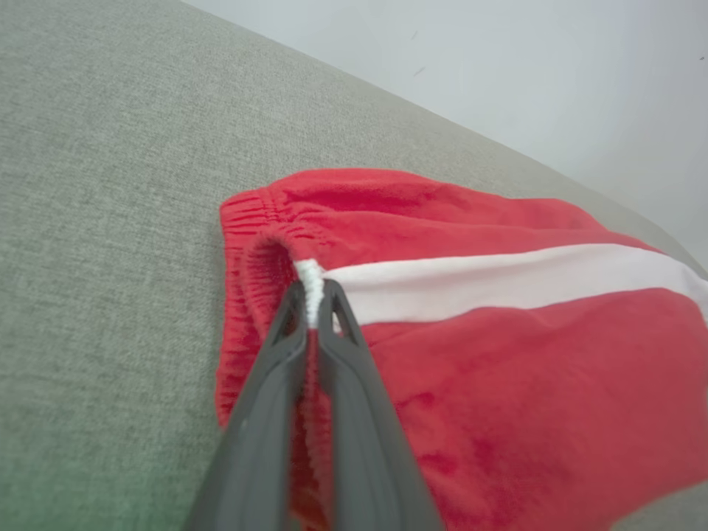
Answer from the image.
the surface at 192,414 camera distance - 3.8 inches.
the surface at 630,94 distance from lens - 24.9 inches.
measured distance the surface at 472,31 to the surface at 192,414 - 24.3 inches.
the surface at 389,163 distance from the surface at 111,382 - 7.7 inches.
